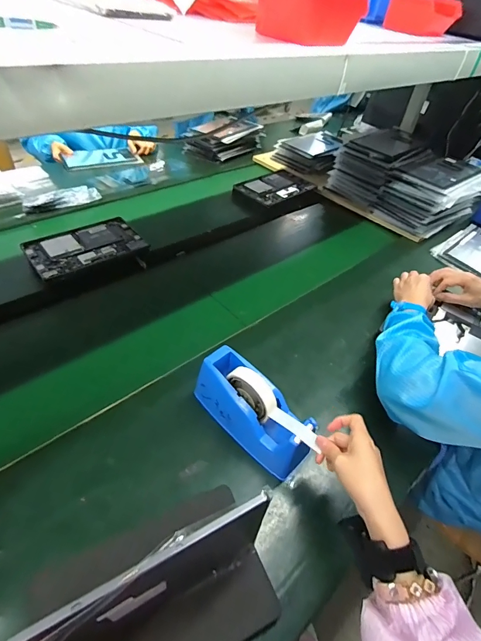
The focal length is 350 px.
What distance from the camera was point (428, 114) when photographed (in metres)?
1.440

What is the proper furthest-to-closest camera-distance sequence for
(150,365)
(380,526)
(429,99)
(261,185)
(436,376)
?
(429,99) → (261,185) → (150,365) → (436,376) → (380,526)

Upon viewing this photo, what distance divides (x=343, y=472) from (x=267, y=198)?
3.053 feet

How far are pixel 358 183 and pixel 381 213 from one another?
0.415 feet

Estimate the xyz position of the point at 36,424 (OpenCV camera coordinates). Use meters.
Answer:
(-0.318, 0.162, 0.553)

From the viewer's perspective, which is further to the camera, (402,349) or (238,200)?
(238,200)

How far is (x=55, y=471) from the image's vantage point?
19.93 inches

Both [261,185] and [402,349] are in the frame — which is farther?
[261,185]

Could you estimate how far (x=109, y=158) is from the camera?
54.32 inches

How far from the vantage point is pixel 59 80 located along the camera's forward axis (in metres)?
0.281

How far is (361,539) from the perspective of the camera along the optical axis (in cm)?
40.8

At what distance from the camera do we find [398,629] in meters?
0.344

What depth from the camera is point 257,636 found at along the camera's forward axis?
1.316ft

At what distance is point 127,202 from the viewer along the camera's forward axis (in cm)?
107.9

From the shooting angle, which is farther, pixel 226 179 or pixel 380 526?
pixel 226 179

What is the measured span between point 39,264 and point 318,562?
0.786 m

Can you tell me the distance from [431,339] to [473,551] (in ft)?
1.831

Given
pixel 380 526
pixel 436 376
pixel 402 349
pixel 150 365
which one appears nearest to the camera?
pixel 380 526

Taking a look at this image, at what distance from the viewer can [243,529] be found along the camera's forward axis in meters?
0.442

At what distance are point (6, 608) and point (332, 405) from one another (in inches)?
20.43

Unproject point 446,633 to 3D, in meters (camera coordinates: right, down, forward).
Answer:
(0.186, 0.283, 0.320)

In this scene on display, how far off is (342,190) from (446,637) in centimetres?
116.1

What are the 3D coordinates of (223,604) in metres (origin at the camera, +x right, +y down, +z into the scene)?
(-0.019, 0.330, 0.411)
